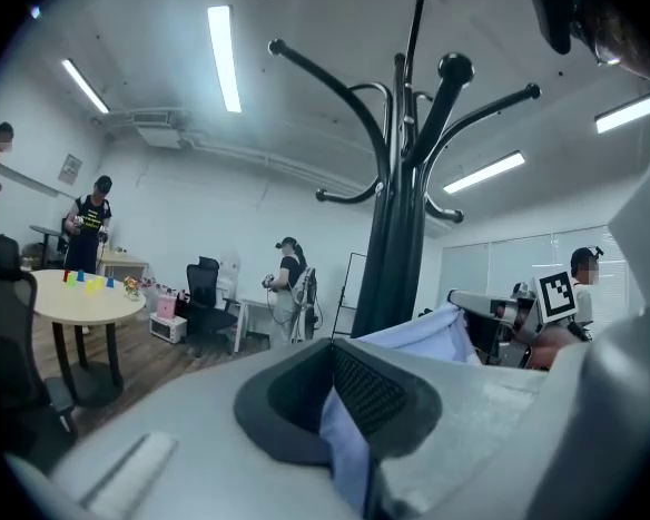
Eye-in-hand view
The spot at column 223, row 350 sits 1.8 metres from the camera.
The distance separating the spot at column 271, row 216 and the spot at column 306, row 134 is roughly 1.5 metres.
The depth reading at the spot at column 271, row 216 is 2.6 metres.
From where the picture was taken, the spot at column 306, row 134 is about 2.4 metres away.
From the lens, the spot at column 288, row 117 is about 2.2 metres away.
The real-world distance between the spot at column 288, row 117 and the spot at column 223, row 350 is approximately 3.6 metres.
